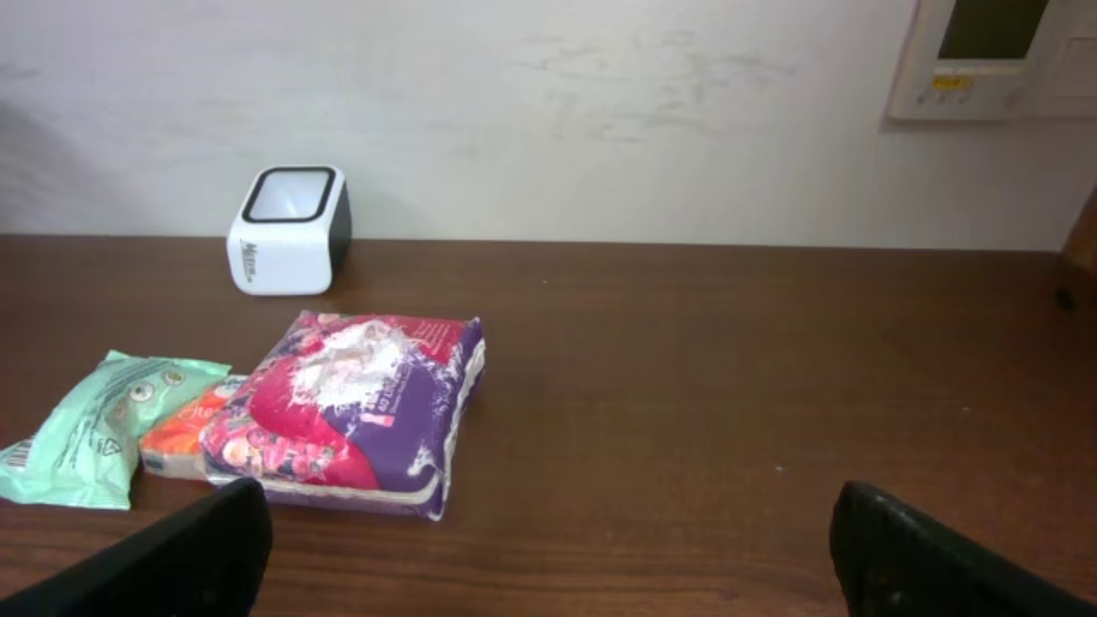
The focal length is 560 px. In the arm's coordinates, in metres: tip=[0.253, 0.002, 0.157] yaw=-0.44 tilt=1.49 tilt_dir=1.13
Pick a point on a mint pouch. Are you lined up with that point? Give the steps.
Mint pouch: at (65, 468)
Where the gripper would land if lowered vertically: below the image
Offset right in the image ≈ -0.243 m
Offset up in the image ≈ 0.136 m
Image right, in the arm's axes = (cos(yaw), sin(yaw)) = (cos(-0.44), sin(-0.44)) = (0.905, -0.426)
Image up, in the arm's axes = (-sin(yaw), cos(yaw)) = (0.426, 0.905)
Move = offset right * image right + offset up * image up = -0.243 * (0.905, -0.426) + 0.136 * (0.426, 0.905) = (-0.162, 0.227) m
Goal = tip + move = (0.253, 0.002) + (-0.162, 0.227) = (0.091, 0.229) m
Distance to move = sqrt((-0.162)^2 + 0.227^2) = 0.279 m
Lined up (within 0.02 m)? 0.279 >= 0.02, so no
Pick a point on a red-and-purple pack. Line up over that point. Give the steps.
Red-and-purple pack: at (333, 427)
Where the gripper would land if lowered vertically: below the image
Offset right in the image ≈ -0.105 m
Offset up in the image ≈ 0.144 m
Image right, in the arm's axes = (cos(yaw), sin(yaw)) = (cos(-0.44), sin(-0.44)) = (0.905, -0.426)
Image up, in the arm's axes = (-sin(yaw), cos(yaw)) = (0.426, 0.905)
Move = offset right * image right + offset up * image up = -0.105 * (0.905, -0.426) + 0.144 * (0.426, 0.905) = (-0.034, 0.175) m
Goal = tip + move = (0.253, 0.002) + (-0.034, 0.175) = (0.219, 0.177) m
Distance to move = sqrt((-0.034)^2 + 0.175^2) = 0.178 m
Already lined up (within 0.02 m)? 0.178 >= 0.02, so no
